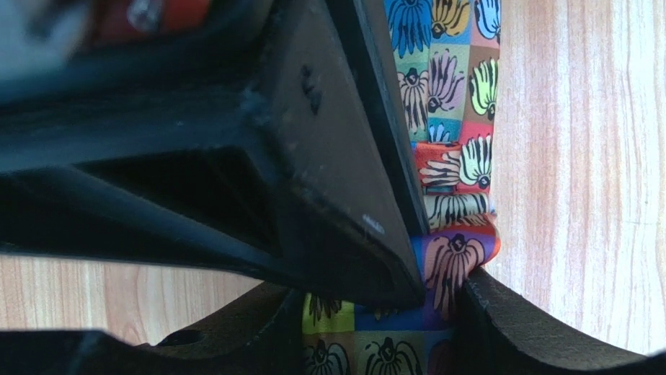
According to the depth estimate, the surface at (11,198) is 3 inches from the camera.
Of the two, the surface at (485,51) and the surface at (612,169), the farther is the surface at (612,169).
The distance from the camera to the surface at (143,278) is 7 inches.
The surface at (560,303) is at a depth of 6 inches.
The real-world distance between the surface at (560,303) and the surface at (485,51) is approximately 3 inches.
